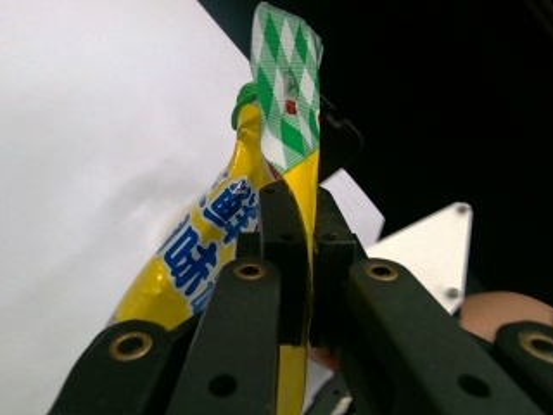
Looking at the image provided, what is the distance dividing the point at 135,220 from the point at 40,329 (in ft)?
0.37

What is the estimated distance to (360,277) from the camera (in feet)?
0.24

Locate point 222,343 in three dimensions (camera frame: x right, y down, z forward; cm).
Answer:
(-0.8, 2.0, 5.6)

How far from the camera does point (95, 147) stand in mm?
322

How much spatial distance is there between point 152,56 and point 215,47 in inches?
5.01

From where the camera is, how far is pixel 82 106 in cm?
33.2

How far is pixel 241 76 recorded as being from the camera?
54.1 centimetres

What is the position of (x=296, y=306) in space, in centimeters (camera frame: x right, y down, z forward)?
(0.4, 2.2, 8.3)

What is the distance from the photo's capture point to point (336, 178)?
1.926ft

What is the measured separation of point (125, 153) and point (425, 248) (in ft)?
0.88

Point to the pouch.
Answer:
[279,130]

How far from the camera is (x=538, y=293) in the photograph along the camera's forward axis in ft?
4.74

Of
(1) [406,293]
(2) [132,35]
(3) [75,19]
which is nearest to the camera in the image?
(1) [406,293]

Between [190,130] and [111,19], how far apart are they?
0.16 meters

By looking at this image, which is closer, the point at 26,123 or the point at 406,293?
the point at 406,293

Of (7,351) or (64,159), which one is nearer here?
(7,351)

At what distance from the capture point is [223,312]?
63mm

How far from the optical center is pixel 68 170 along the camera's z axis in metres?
0.29
